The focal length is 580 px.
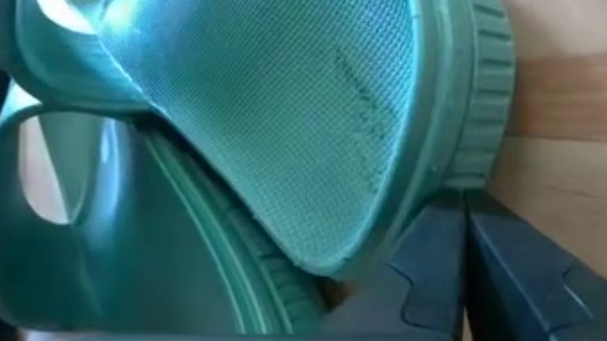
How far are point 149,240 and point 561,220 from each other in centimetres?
15.7

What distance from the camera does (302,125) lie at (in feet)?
0.478

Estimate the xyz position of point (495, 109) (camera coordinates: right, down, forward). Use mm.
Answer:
(38, -12, 109)

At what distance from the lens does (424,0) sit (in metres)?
0.105

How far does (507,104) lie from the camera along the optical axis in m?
0.109

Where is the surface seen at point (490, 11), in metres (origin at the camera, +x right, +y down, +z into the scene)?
(0.037, -0.032, 0.110)

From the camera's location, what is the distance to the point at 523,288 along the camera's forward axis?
0.217 ft

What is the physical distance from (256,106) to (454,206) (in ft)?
0.261

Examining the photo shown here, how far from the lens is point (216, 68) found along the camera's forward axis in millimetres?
174

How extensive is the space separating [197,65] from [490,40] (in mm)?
102

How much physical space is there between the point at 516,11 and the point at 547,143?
0.094 ft

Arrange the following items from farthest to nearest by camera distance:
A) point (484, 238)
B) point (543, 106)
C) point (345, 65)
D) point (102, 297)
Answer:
point (102, 297)
point (345, 65)
point (543, 106)
point (484, 238)

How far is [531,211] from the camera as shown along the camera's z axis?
11.5 cm

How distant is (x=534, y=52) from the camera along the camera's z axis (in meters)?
0.111

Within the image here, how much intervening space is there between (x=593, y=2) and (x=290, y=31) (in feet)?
0.249

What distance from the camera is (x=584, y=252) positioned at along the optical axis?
0.346 ft

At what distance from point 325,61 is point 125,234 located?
0.438 ft

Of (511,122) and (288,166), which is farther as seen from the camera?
(288,166)

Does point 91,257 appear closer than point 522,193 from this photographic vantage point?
No

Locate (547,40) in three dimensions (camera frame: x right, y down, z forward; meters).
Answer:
(0.049, -0.026, 0.108)

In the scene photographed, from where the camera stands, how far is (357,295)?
6.8 cm

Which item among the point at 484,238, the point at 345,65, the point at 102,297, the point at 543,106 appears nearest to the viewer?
the point at 484,238

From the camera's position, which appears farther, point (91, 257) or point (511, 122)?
point (91, 257)
